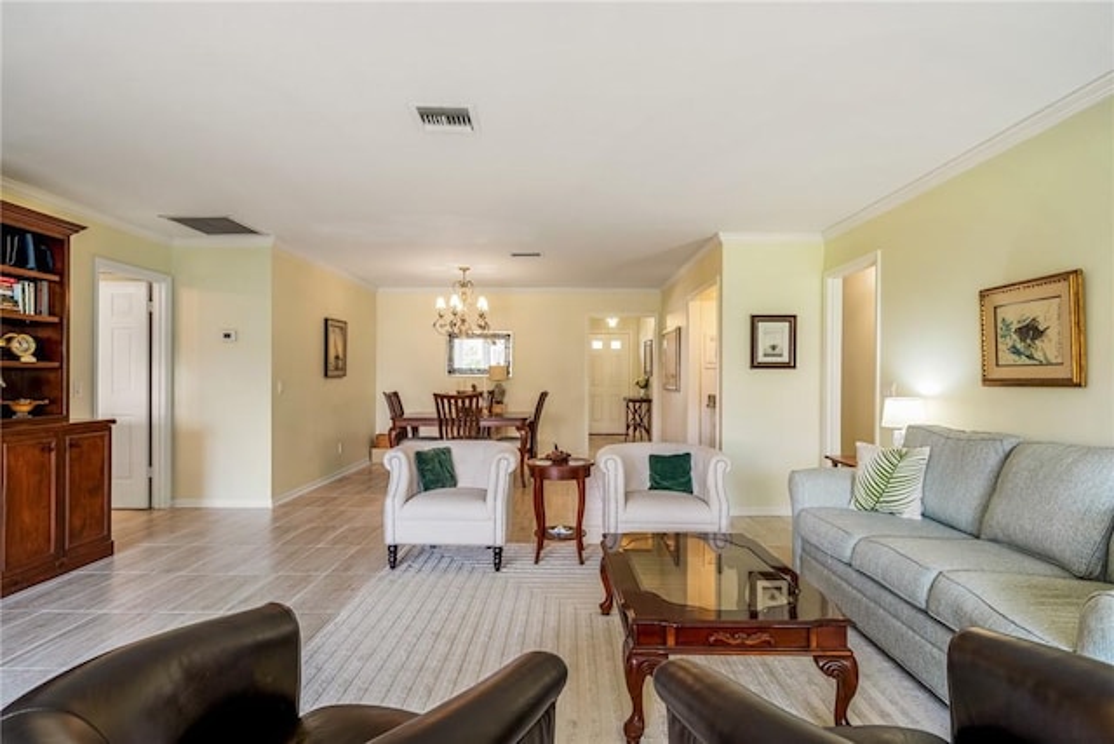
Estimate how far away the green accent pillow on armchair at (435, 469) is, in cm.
406.6
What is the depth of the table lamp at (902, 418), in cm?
362.9
